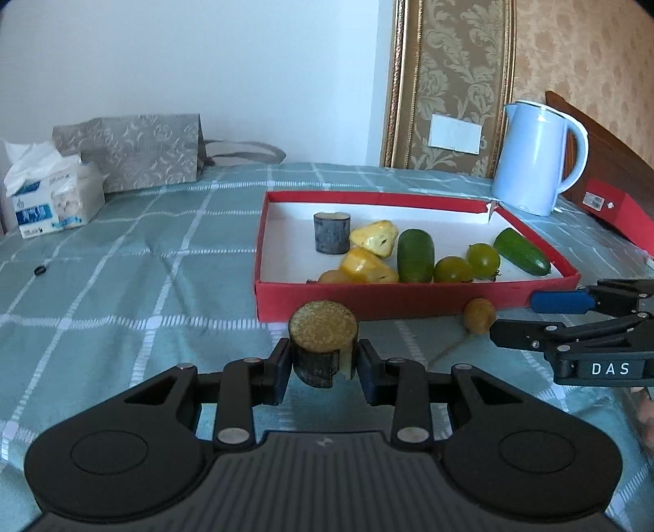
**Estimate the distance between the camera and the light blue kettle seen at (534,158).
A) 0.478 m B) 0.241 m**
A) 0.478 m

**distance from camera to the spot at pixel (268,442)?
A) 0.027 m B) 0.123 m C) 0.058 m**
C) 0.058 m

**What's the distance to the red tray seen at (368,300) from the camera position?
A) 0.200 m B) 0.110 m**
A) 0.200 m

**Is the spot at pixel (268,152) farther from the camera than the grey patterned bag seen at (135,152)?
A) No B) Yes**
B) Yes

